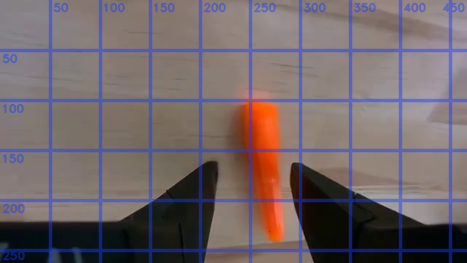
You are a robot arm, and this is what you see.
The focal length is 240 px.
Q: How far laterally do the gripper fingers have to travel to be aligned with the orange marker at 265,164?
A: Close to 0.3 centimetres to the right.
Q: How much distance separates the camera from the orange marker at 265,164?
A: Roughly 10.4 centimetres from the viewpoint.
